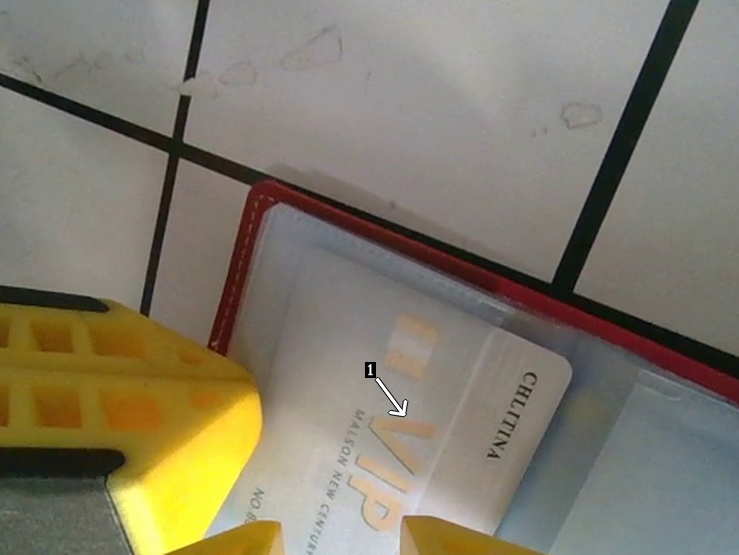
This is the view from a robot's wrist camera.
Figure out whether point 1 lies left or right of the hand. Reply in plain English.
Right, I think.

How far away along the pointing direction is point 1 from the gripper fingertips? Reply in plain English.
Close to 0.026 metres.

